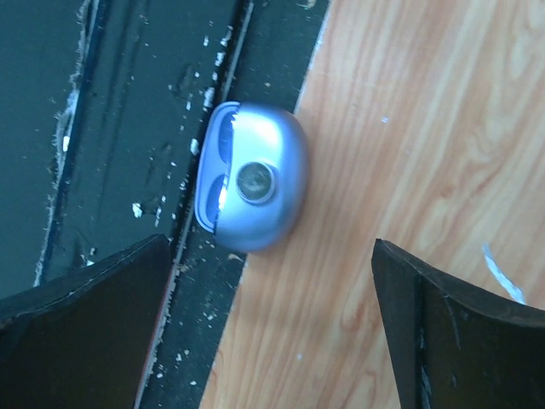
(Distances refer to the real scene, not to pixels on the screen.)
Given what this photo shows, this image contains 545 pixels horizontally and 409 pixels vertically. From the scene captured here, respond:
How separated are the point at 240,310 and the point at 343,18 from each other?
5.57 inches

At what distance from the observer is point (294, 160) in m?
0.144

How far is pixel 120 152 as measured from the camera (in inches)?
7.04

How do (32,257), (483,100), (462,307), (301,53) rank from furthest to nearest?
(32,257) → (301,53) → (483,100) → (462,307)

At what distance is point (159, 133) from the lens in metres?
0.175

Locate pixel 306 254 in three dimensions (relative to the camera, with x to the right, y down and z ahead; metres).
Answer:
(0.016, 0.023, 0.171)

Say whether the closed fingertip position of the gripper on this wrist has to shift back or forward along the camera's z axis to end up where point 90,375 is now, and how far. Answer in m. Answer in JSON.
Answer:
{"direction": "back", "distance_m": 0.059}

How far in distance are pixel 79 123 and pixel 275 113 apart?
0.101 m

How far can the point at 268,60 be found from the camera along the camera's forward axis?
17.9 centimetres

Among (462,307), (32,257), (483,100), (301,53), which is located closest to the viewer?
(462,307)

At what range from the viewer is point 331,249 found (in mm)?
168

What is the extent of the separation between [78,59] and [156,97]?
0.040 metres

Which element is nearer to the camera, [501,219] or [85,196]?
[501,219]

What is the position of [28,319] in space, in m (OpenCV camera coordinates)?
(-0.047, 0.022, 0.071)

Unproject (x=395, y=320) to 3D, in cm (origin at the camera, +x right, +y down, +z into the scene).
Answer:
(3.9, 3.7, 11.4)

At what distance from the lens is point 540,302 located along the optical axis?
0.511ft

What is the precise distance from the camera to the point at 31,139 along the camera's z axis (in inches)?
7.17

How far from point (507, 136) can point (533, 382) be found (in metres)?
0.123

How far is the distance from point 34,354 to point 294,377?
137 millimetres

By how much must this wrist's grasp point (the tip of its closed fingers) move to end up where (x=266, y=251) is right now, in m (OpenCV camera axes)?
(-0.001, 0.005, 0.024)

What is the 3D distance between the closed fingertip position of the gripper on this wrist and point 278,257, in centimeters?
2.6

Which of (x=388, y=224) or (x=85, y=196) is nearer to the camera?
(x=388, y=224)

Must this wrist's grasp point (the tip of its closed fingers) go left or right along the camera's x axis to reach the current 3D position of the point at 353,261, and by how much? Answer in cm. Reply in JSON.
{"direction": "right", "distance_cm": 3.9}

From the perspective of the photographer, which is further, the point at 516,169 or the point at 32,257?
the point at 32,257

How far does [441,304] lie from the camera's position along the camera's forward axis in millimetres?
81

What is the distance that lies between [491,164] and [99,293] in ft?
0.505

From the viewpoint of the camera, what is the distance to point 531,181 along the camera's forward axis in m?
0.150
